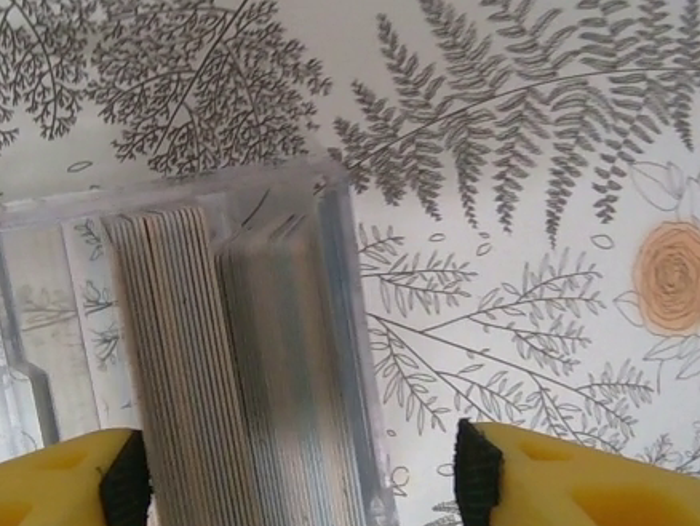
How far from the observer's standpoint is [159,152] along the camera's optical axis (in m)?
0.156

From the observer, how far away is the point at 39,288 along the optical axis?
0.483 ft

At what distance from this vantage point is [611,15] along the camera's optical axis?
209 millimetres

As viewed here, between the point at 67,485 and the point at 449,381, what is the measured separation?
0.141 metres

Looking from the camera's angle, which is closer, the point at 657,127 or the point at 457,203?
the point at 457,203

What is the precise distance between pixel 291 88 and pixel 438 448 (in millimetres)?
116

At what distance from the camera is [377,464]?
0.608 feet

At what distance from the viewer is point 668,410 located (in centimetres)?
23.4

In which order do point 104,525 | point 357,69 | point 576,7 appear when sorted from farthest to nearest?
point 576,7 → point 357,69 → point 104,525

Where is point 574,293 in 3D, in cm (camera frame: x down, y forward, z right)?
(1.0, 21.3, 7.3)

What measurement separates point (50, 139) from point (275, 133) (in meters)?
0.058

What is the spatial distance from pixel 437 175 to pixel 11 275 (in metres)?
0.120

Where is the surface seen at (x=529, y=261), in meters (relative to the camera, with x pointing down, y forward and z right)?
(-0.001, 0.204, 0.057)

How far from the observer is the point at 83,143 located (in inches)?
5.83

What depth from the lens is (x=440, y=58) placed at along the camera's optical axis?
0.607ft

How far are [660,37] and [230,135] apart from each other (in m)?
0.156

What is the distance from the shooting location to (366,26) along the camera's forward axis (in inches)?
6.89

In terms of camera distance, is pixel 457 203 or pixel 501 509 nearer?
pixel 501 509

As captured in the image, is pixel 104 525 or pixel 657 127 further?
pixel 657 127

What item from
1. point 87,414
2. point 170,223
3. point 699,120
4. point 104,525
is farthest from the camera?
point 699,120

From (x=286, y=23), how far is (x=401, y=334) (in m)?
0.095

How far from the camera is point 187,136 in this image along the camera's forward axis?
158 millimetres

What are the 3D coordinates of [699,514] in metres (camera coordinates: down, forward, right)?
(0.026, 0.069, 0.036)
